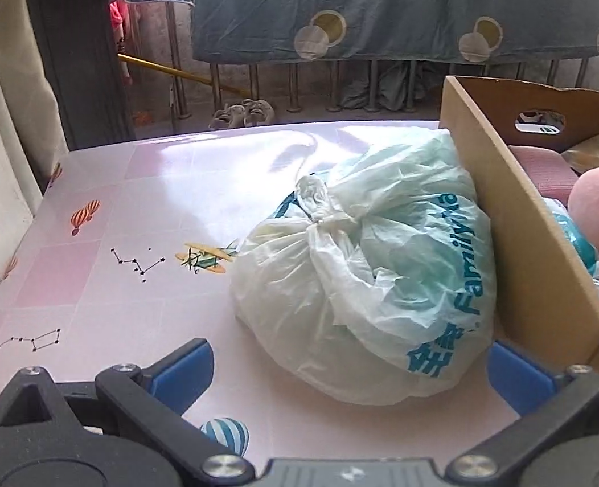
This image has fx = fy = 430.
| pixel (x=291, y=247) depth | 31.0 centimetres |
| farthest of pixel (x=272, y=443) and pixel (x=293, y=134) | pixel (x=293, y=134) |
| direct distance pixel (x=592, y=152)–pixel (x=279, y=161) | 40.9 centimetres |
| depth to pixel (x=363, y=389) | 26.7 centimetres |
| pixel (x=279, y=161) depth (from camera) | 53.3 centimetres |
